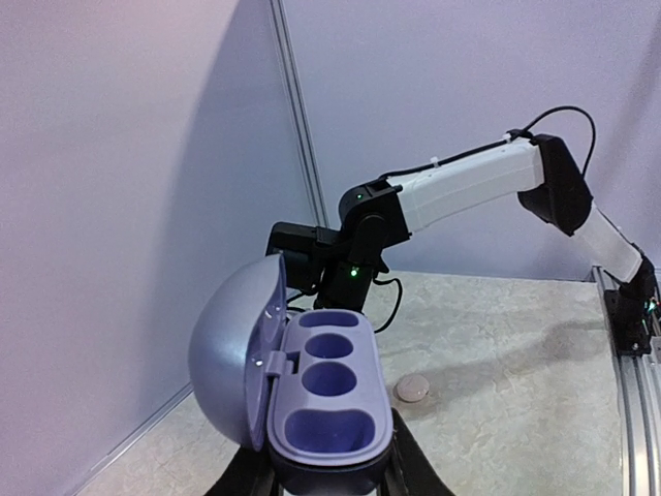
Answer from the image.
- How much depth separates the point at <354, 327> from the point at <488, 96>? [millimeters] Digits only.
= 564
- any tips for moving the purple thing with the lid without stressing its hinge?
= hold the body, not the lid
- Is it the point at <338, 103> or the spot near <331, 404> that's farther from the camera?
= point at <338, 103>
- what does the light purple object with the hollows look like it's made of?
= it looks like smooth, hard plastic.
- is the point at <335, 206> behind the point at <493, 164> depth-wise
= Yes.
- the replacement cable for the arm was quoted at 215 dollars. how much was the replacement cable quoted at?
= it was quoted at 215 dollars.
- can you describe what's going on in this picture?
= a light purple object with an open lid and a row of hollows is up close, right at the dark gripper fingers. behind it, a white and black robot arm with a cable reaches over a pale surface, where a small pinkish round item is lying. plain pale panels form the background.
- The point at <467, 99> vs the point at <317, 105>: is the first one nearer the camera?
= Yes.
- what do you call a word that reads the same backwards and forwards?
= a palindrome
